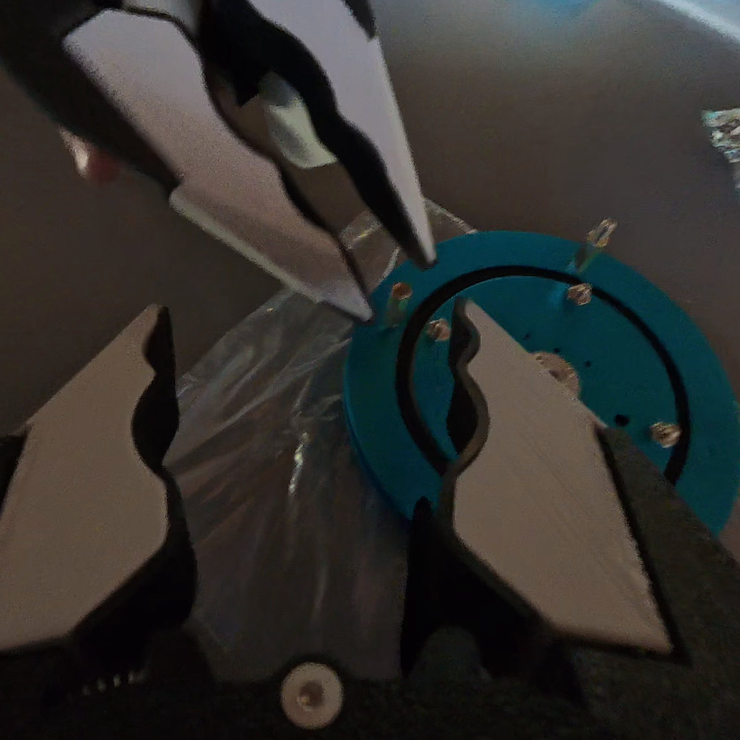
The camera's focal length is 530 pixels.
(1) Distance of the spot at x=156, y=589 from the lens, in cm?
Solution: roughly 6.7 centimetres
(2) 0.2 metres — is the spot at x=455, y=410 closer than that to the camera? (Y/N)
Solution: Y
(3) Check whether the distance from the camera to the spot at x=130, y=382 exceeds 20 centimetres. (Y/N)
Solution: N
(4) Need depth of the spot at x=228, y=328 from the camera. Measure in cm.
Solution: roughly 19.4 centimetres
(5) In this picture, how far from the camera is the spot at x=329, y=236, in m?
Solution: roughly 0.140 metres
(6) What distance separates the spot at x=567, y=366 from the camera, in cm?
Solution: roughly 17.3 centimetres
